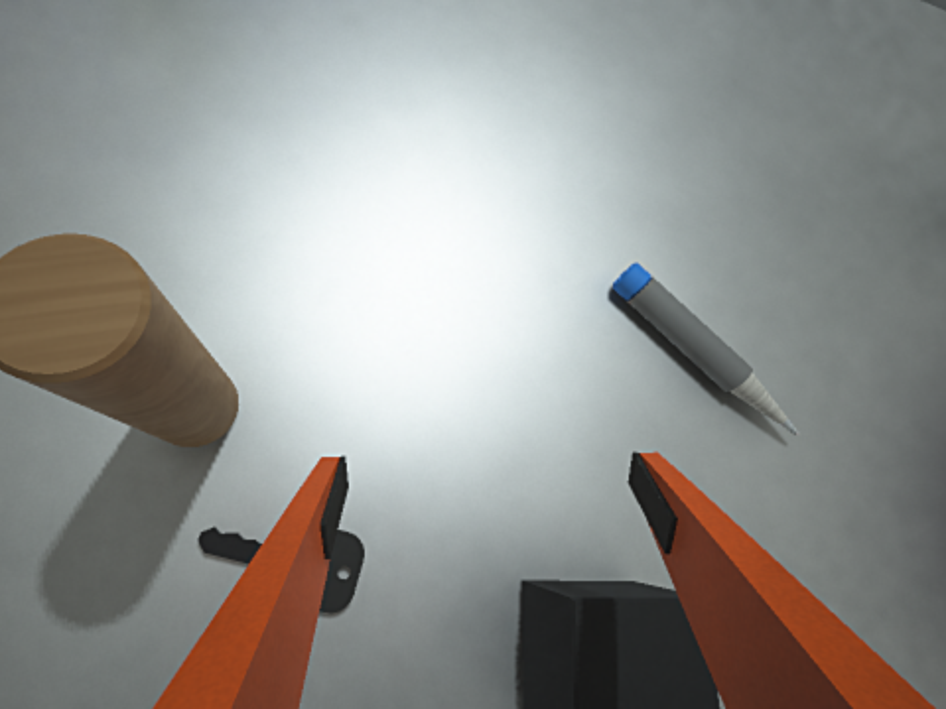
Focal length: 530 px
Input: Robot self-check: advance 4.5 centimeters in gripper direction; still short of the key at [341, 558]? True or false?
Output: false
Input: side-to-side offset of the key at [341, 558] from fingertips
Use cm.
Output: left by 4.1 centimeters
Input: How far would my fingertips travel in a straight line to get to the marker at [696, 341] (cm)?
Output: 11.4 centimeters
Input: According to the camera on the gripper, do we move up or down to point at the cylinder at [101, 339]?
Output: up
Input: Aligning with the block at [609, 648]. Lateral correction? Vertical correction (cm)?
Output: right by 3.1 centimeters / down by 4.5 centimeters
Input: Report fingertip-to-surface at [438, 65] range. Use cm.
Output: 18.1 centimeters
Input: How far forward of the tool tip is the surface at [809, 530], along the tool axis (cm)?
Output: 4.8 centimeters
